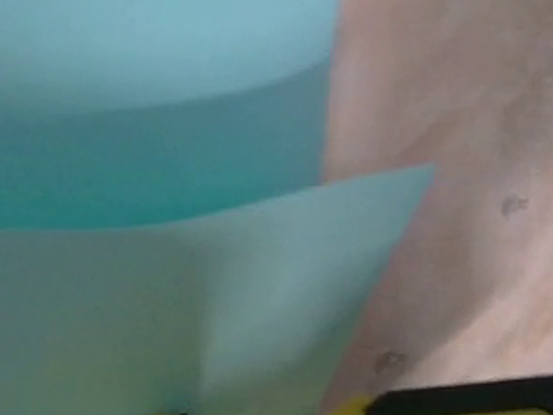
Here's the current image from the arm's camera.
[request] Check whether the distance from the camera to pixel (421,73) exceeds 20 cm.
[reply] No.
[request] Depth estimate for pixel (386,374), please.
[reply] 6.1 in.
